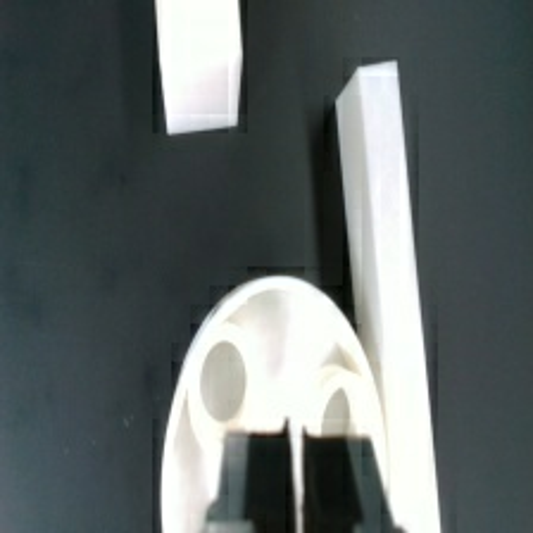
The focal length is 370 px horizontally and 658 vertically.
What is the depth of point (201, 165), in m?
0.197
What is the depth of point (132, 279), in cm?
18.8
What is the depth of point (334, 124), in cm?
21.2
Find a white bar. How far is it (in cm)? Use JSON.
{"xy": [370, 110], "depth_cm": 18.4}
